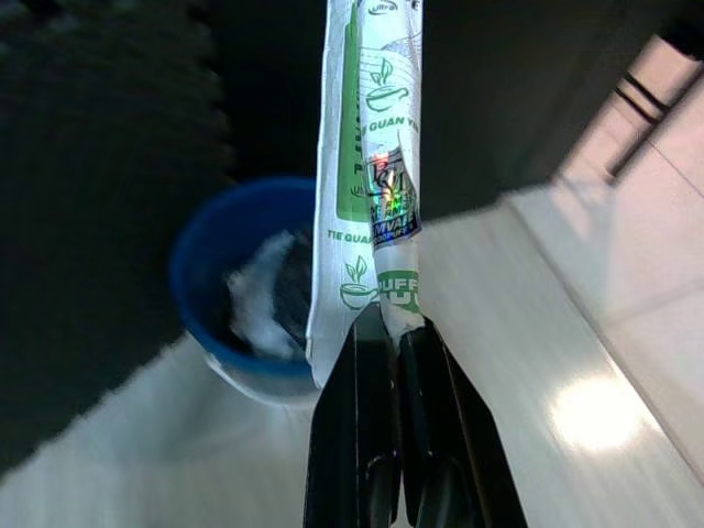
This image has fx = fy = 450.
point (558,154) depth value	37 inches.
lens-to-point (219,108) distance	19 inches.
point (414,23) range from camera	5 inches.
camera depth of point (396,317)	4 inches.
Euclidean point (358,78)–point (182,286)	17 inches.
